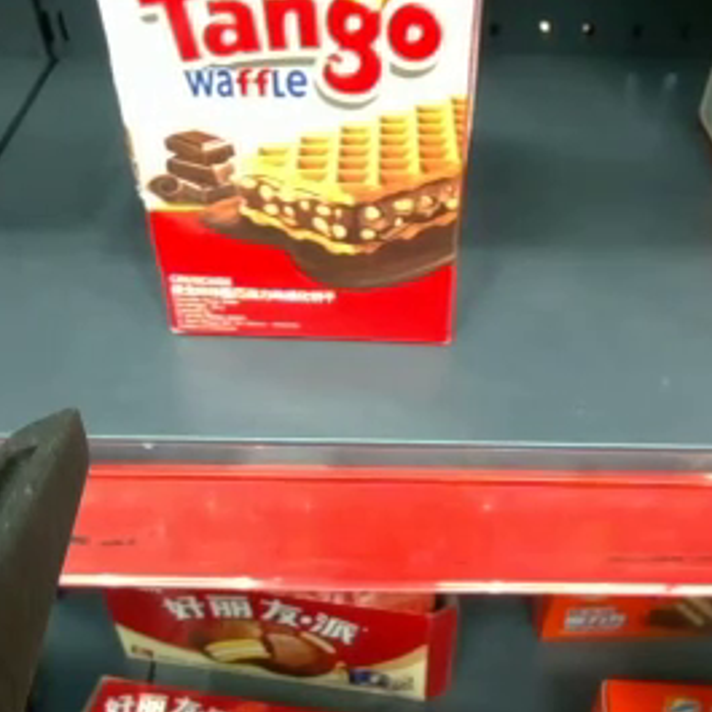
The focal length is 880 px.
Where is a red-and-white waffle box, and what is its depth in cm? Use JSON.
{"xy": [366, 643], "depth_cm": 64.8}
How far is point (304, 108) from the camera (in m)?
0.272
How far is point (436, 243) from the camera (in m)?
0.307
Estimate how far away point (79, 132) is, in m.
0.428
